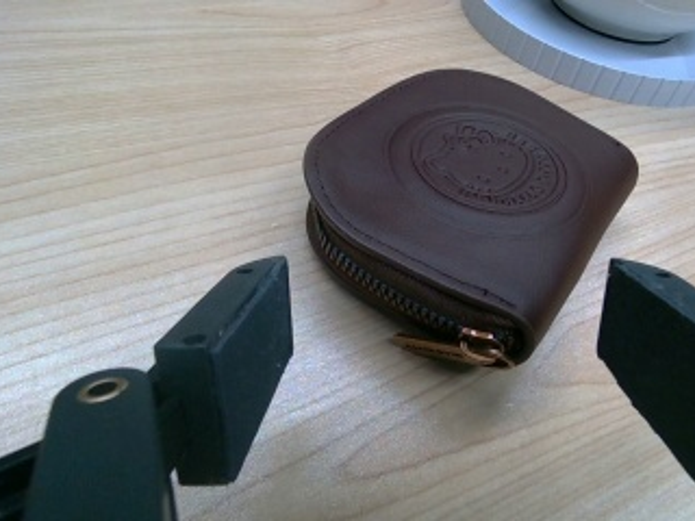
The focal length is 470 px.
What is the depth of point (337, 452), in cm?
11.6
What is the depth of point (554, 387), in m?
0.14
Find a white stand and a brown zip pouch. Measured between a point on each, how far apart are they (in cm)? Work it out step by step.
White stand: pixel (678, 72), depth ≈ 23.6 cm
Brown zip pouch: pixel (470, 185), depth ≈ 13.8 cm
Gap in the image plane ≈ 14.0 cm
Depth gap = 23.6 - 13.8 = 9.8 cm
Distance = sqrt(gap in the image plane^2 + depth gap^2) = sqrt(14.0^2 + 9.8^2) = 17.1 cm
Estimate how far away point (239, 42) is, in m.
0.22
